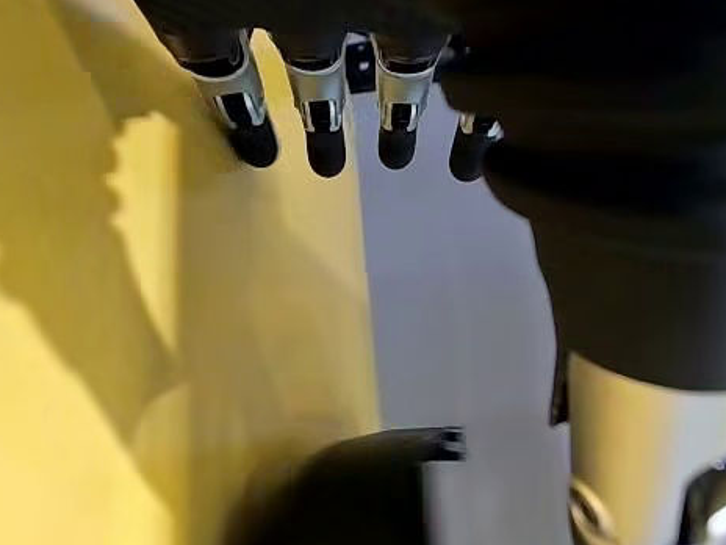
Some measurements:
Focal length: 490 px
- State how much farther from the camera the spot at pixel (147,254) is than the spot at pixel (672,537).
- approx. 1.0 inches
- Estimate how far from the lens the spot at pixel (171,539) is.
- approx. 3.6 inches
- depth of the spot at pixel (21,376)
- approx. 2.6 inches
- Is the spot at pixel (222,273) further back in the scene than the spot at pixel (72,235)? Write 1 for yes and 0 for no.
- 1
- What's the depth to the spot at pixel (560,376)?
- approx. 3.0 inches
